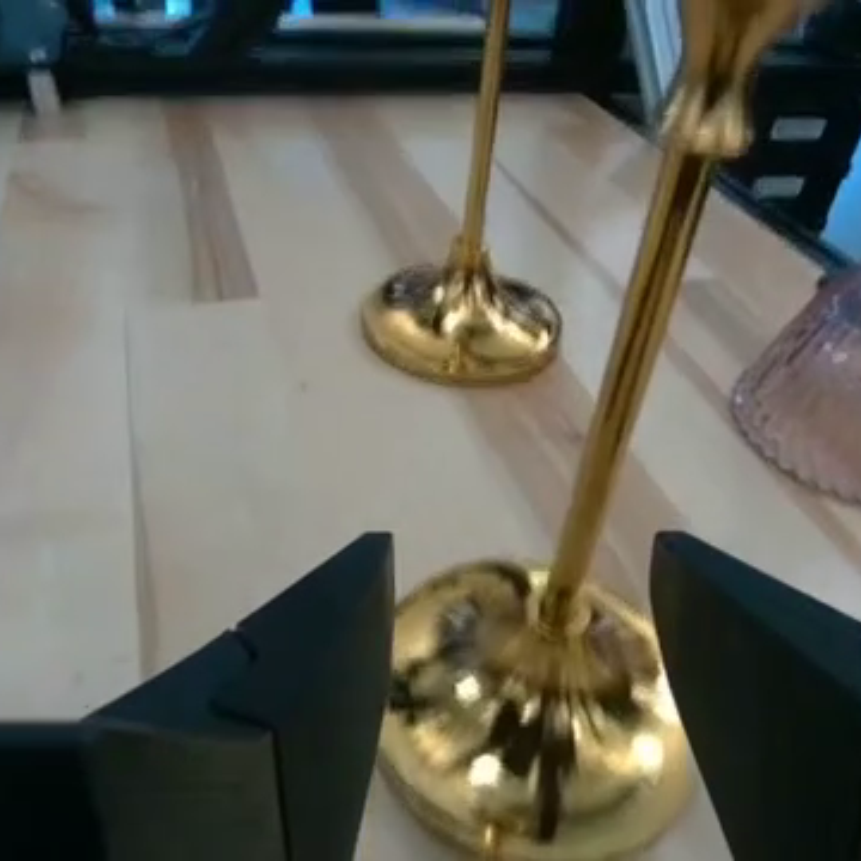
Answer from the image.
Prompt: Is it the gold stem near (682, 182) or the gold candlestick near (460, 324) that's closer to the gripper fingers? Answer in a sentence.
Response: The fingertips lie closer to one of the gold stem near (682, 182) and the gold candlestick near (460, 324): the gold stem.

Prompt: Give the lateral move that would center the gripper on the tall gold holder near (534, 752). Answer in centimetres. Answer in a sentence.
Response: The side offset from the fingertips to the tall gold holder near (534, 752) works out to 0.4 cm to the right.

